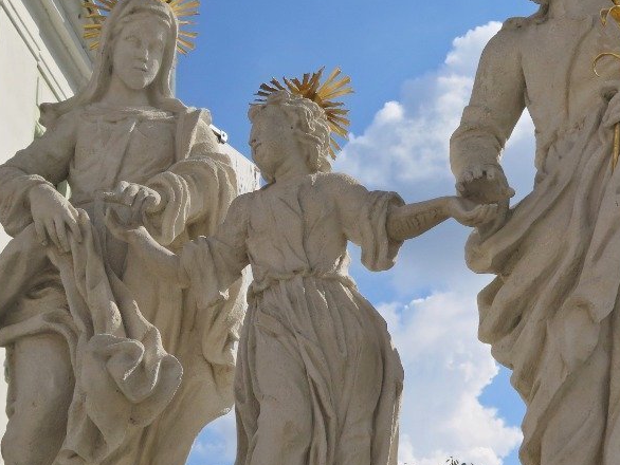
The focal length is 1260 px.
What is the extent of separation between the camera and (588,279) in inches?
174

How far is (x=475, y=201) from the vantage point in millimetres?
4863

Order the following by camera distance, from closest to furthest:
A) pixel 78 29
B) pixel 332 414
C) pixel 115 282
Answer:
pixel 332 414, pixel 115 282, pixel 78 29

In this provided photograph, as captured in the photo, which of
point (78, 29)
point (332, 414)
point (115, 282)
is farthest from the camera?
point (78, 29)

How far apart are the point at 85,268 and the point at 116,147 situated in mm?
729

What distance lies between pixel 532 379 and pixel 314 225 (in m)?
1.08

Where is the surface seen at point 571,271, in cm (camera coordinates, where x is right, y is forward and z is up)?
(94, 454, -14)

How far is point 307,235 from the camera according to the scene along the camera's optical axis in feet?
16.6

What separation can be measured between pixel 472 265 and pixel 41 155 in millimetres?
2321

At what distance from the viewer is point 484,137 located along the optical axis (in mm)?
5155

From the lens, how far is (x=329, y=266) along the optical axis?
5.03 m

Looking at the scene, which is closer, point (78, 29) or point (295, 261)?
point (295, 261)

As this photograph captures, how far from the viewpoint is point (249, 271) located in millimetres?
6156

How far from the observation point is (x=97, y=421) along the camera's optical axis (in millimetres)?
5162

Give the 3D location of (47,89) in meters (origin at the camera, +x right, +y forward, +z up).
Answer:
(-2.81, 13.58, 1.53)

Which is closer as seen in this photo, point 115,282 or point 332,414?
point 332,414

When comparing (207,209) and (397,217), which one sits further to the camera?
(207,209)

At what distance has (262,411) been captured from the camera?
4.76 m

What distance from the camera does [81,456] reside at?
17.1 ft

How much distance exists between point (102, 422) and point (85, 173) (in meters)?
1.38

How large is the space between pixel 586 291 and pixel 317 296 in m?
1.07

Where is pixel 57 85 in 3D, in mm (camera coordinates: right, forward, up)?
(-2773, 13947, 1622)

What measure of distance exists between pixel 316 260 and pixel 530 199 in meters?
0.88
